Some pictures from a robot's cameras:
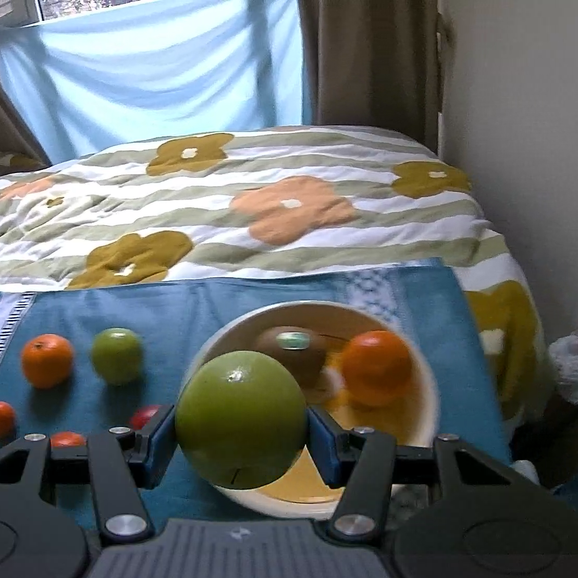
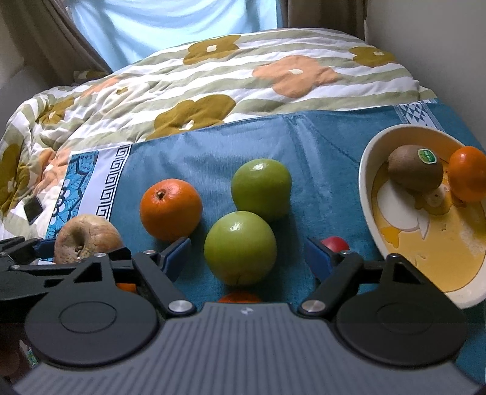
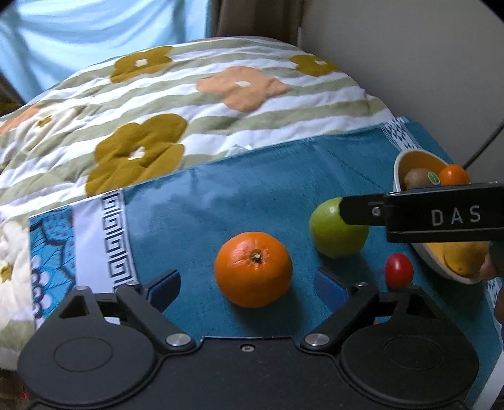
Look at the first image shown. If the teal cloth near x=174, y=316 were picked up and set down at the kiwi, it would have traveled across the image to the right.
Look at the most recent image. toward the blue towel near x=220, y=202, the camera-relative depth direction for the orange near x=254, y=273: farther
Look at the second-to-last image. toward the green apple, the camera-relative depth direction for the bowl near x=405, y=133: closer
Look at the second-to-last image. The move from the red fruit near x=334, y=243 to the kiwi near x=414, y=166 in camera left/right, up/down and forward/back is 87 millimeters right, 60 millimeters up and 9 millimeters forward.
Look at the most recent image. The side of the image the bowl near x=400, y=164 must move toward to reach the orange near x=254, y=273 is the left.
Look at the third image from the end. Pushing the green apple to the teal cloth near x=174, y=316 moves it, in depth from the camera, farther
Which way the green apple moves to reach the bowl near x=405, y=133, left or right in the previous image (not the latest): right.
